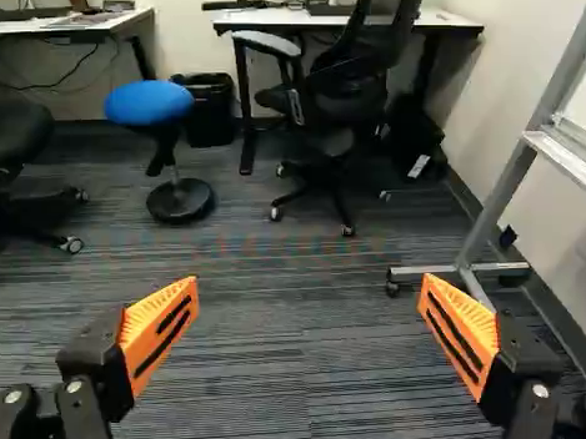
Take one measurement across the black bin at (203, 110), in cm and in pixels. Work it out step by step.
Physical span: about 45.4 cm
Endpoints: (201, 73), (206, 147)
Span in pixels = sqrt((206 - 201)^2 + (147 - 73)^2) = 74 px
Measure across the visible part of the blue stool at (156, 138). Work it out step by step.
Physical span: about 59.8 cm
Endpoints: (144, 82), (174, 222)
Span in pixels = sqrt((174 - 144)^2 + (222 - 82)^2) = 143 px
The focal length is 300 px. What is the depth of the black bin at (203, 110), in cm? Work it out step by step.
Depth = focal length * physical span / span in pixels = 300 * 45.4 / 74 = 184.1 cm
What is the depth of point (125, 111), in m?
1.047
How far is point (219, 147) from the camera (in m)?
2.004
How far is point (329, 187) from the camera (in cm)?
159.0
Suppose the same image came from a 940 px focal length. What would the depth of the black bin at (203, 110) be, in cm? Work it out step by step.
Depth = focal length * physical span / span in pixels = 940 * 45.4 / 74 = 576.7 cm
